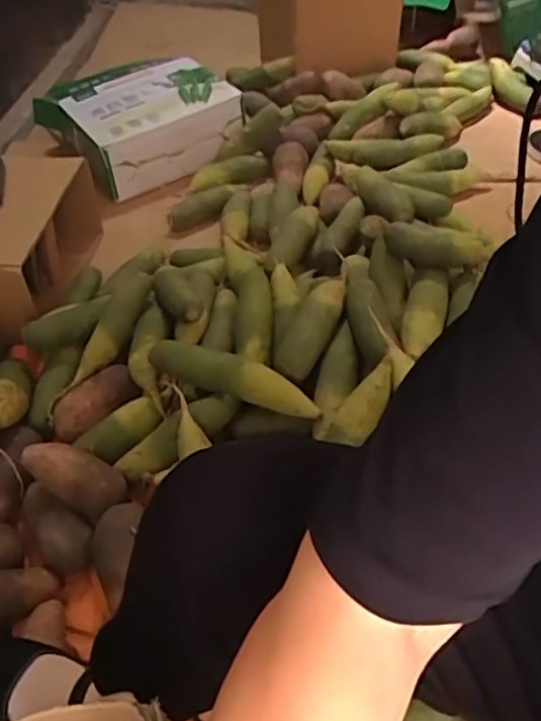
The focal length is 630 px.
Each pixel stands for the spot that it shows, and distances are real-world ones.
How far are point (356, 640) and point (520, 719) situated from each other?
226 mm

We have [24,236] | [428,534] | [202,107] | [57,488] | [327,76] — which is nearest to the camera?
[428,534]

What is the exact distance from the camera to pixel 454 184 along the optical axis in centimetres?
139.1

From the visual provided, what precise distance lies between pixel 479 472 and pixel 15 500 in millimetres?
755

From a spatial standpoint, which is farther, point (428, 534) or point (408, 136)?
point (408, 136)

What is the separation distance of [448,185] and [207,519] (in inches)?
46.70

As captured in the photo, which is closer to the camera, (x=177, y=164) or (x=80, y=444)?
(x=80, y=444)

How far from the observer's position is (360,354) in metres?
0.932

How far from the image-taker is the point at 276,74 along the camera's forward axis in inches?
67.70

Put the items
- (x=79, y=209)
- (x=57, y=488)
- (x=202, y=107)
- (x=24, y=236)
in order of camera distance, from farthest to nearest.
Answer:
(x=202, y=107) → (x=79, y=209) → (x=24, y=236) → (x=57, y=488)

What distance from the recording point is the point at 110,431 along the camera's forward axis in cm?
88.2

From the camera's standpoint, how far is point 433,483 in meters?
0.225

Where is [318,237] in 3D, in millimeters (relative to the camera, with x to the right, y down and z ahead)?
(87, -227, 1176)

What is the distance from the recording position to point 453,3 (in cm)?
200.1

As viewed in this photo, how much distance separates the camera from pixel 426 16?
194.2cm

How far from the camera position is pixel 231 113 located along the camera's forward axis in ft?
4.927

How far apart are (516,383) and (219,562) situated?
0.211 meters

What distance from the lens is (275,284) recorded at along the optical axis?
0.999 metres

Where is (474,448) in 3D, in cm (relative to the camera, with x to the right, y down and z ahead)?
(7.1, 3.1, 22.3)

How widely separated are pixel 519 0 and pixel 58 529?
185.6 cm

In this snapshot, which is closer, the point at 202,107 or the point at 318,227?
the point at 318,227

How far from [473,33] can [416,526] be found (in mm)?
2186

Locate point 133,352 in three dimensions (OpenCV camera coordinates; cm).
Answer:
(-21.2, -1.2, 96.2)
